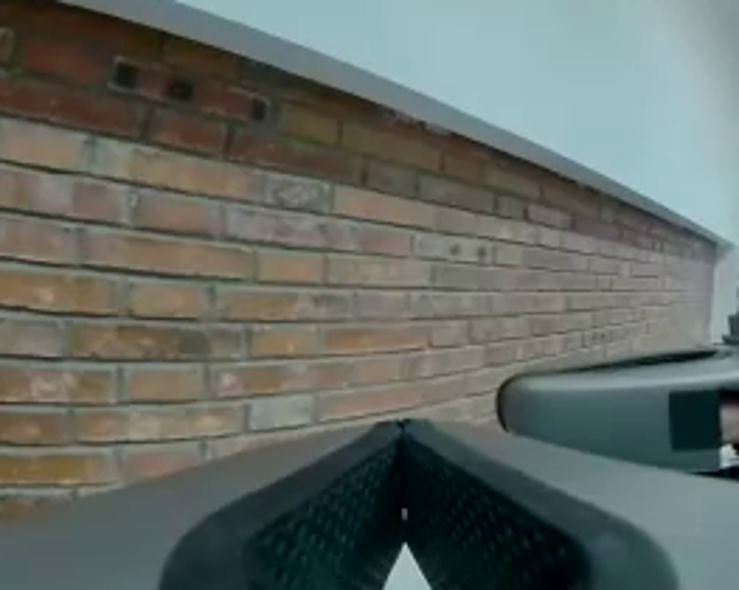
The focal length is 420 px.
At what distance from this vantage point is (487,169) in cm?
88.9

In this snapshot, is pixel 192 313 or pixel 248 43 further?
pixel 192 313

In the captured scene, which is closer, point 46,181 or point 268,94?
point 46,181

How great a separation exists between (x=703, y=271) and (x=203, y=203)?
9.022 feet

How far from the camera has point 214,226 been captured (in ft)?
1.90

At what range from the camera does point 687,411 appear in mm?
108

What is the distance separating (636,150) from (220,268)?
1.16 metres

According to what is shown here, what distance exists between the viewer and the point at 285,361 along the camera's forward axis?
2.204 feet

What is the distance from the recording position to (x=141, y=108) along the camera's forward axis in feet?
1.62

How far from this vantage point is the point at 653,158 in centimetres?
115.1

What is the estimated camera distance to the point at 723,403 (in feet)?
0.34

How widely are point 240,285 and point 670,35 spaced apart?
1.83 metres

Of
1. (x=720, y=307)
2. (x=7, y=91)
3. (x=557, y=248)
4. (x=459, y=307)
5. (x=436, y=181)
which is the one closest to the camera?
(x=7, y=91)

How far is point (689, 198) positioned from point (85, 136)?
1942mm

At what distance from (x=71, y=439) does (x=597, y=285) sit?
53.81 inches

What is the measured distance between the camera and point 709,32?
1.73 meters

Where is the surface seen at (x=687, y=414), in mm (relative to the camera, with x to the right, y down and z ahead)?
(92, 39, 108)

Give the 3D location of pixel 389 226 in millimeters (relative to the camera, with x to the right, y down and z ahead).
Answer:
(35, -123, 755)

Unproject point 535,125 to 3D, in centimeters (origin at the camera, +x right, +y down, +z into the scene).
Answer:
(32.8, -32.8, 75.2)

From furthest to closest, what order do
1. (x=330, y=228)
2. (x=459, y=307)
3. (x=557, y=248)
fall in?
(x=557, y=248)
(x=459, y=307)
(x=330, y=228)

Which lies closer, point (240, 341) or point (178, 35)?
point (178, 35)

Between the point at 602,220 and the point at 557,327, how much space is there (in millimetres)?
411

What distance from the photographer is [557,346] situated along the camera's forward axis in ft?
3.76
